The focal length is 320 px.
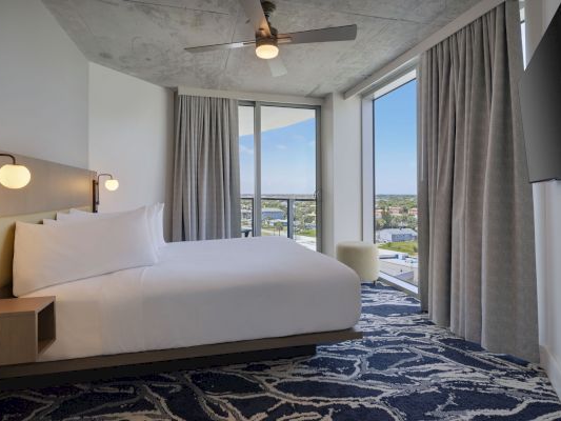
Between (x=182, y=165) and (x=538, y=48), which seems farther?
(x=182, y=165)

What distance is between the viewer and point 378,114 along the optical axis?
4.29 meters

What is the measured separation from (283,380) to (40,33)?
2954mm

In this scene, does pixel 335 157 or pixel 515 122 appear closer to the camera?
pixel 515 122

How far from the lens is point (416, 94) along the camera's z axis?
3.15 metres

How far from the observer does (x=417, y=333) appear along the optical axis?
2.54 metres

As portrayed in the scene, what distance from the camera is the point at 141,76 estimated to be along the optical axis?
3616 mm

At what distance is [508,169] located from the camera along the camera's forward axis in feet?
7.05

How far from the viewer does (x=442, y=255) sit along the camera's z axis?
264cm

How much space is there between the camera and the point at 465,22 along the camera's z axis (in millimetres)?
2465

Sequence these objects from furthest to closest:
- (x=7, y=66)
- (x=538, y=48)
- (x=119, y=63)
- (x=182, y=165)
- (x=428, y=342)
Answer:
(x=182, y=165), (x=119, y=63), (x=428, y=342), (x=7, y=66), (x=538, y=48)

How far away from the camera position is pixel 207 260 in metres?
2.14

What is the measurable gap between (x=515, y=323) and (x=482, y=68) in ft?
5.80

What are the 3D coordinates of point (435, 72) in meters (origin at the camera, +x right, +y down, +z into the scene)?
(1.33, -1.20, 2.79)

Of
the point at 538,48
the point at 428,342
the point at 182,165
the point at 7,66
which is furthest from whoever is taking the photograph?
the point at 182,165

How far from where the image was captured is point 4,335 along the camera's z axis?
1.28 m

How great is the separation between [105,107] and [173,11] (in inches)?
59.3

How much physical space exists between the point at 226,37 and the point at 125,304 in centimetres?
244

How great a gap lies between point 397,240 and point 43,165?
12.0ft

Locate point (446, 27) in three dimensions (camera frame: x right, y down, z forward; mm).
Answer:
(1363, -1502, 2660)

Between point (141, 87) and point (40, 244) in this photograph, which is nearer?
point (40, 244)

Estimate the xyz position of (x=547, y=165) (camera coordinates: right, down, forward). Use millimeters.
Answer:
(1285, -215, 1581)

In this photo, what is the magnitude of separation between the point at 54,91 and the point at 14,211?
1276 mm
